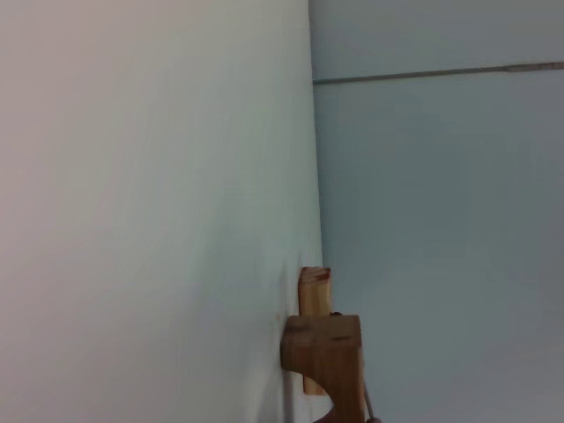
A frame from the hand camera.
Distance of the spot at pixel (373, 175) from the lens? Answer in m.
0.486

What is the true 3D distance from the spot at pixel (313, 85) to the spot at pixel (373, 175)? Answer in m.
0.097

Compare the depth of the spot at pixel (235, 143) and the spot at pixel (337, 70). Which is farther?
spot at pixel (337, 70)

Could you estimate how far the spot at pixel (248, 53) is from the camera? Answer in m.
0.165

